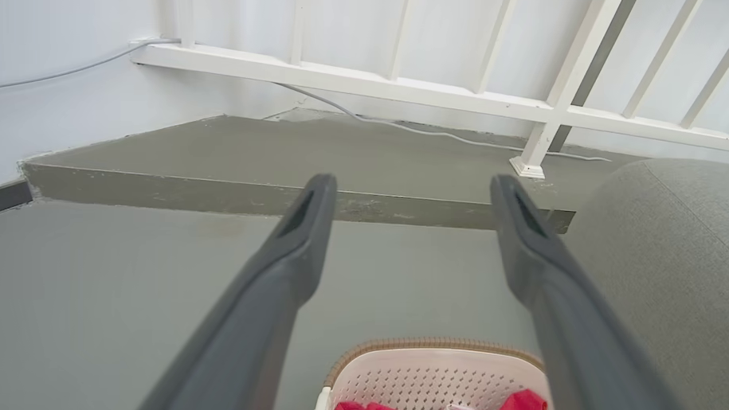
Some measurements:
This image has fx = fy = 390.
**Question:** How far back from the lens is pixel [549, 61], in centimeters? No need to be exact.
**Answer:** 97 cm

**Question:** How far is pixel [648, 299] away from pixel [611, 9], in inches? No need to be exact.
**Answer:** 22 in

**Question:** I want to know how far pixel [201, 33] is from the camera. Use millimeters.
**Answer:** 754 mm

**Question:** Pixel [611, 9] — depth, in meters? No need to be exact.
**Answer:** 0.69 m

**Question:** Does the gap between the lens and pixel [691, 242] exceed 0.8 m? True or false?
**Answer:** false

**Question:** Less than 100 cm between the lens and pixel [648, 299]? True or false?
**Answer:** true

